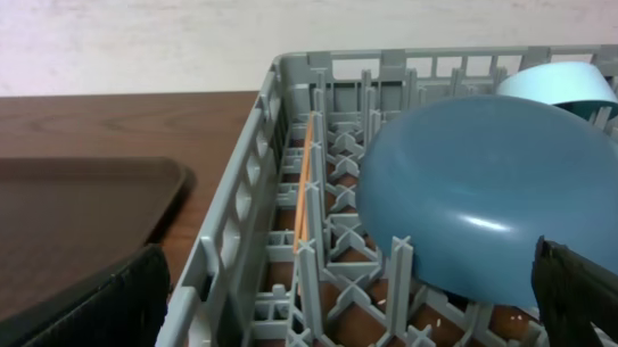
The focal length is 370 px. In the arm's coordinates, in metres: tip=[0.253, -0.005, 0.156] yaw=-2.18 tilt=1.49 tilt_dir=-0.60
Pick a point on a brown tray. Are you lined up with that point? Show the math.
Brown tray: at (74, 209)
Where the gripper would land, going straight down: below the image
Gap right in the image ≈ -0.275 m
Gap up in the image ≈ 0.216 m
Image right, in the arm's axes = (cos(yaw), sin(yaw)) = (cos(-2.18), sin(-2.18)) = (-0.572, -0.820)
Image up, in the arm's axes = (-sin(yaw), cos(yaw)) = (0.820, -0.572)
Move = gap right × image right + gap up × image up = -0.275 × (-0.572, -0.820) + 0.216 × (0.820, -0.572) = (0.334, 0.102) m
Target = tip + move = (0.253, -0.005) + (0.334, 0.102) = (0.587, 0.097) m
Length of the move = √(0.334² + 0.102²) = 0.349 m
Lined up (within 0.02 m)? 0.349 ≥ 0.02, so no
